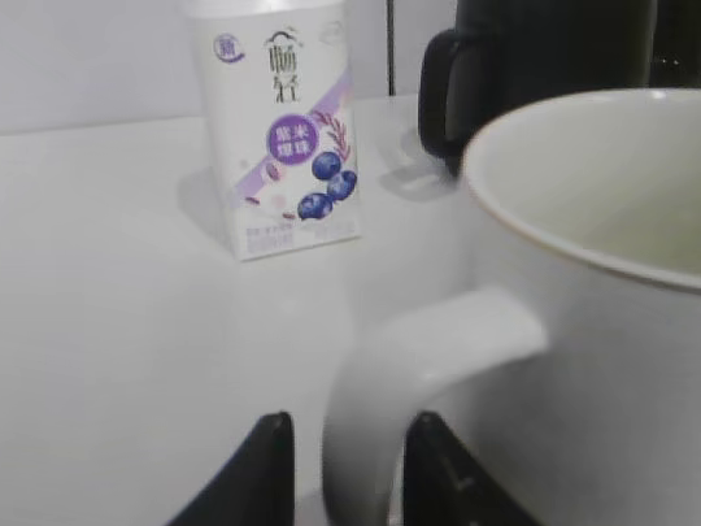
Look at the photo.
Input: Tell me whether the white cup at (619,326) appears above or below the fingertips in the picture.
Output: Above
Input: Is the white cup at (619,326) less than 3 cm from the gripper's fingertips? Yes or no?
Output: No
